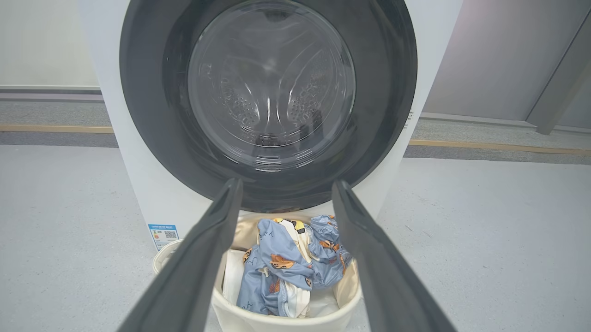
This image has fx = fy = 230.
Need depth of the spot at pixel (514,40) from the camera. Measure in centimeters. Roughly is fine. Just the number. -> 136
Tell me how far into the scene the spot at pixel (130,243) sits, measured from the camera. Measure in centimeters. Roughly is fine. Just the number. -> 71
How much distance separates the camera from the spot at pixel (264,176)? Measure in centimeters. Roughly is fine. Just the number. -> 49
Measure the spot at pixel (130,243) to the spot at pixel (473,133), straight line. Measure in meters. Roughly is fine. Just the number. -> 1.92
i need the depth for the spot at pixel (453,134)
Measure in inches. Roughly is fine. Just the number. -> 55
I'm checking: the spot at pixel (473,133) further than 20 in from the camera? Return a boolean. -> true
